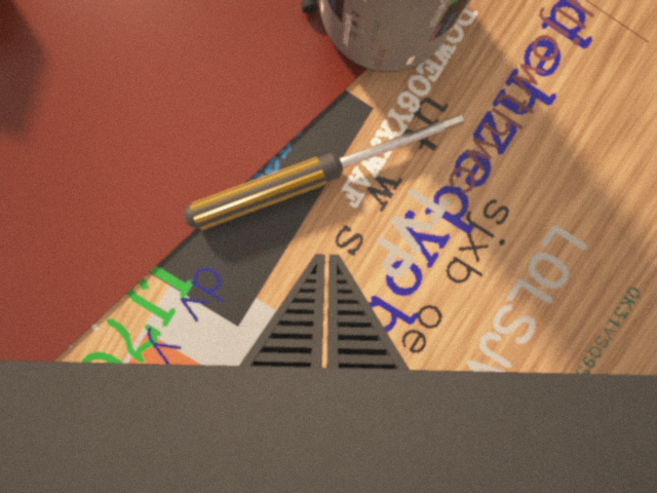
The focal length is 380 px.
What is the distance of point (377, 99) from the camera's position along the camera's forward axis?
0.190 meters

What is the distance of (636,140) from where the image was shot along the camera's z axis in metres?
0.194

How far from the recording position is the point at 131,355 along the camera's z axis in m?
0.192

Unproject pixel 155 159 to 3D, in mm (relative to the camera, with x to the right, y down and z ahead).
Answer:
(-85, -43, 187)

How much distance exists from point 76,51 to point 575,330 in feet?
0.939

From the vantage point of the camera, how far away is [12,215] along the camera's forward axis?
0.187m

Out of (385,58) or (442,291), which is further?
(442,291)

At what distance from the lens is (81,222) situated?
0.188 meters

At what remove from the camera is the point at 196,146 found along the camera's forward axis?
0.615 feet

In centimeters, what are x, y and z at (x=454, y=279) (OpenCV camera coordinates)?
(6.4, 1.7, 19.4)

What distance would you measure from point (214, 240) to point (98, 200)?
6.0 centimetres

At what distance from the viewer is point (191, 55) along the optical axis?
0.185 metres

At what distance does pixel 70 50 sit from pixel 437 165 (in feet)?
0.619

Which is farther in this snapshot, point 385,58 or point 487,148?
point 487,148

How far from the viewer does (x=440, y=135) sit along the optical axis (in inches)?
7.53

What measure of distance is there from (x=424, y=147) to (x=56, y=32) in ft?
0.616

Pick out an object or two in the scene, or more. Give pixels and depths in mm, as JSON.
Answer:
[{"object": "screwdriver", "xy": [296, 180], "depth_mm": 176}]
